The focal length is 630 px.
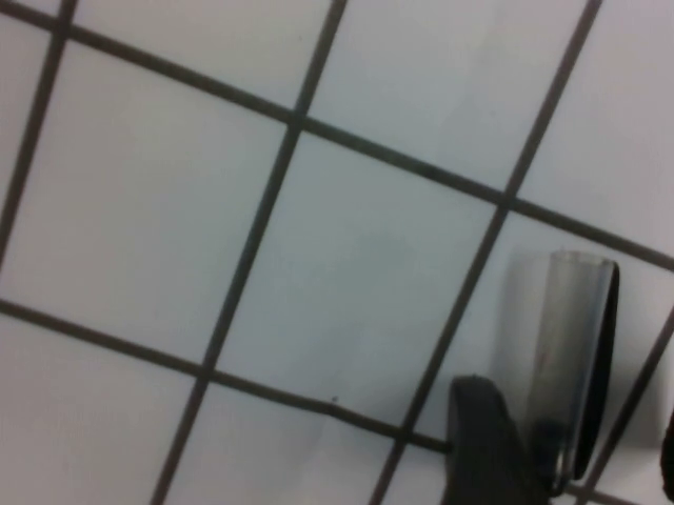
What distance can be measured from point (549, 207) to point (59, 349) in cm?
8.6

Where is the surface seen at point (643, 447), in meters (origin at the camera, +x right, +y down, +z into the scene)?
(0.059, 0.035, 0.121)

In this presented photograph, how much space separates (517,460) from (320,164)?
54 millimetres

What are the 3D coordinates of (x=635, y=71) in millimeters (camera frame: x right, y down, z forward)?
(49, -31, 104)

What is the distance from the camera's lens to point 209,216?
10.5cm

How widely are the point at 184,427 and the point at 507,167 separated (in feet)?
0.23

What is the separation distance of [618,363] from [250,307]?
0.220ft

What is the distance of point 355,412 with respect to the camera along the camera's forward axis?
0.11m

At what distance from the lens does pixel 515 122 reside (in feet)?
0.34

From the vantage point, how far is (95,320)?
108mm

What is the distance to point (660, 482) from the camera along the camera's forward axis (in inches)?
4.83

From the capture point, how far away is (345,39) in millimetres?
100

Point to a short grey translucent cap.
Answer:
[558,348]

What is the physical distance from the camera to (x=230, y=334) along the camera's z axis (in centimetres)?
11.0

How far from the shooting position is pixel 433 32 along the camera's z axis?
0.330ft
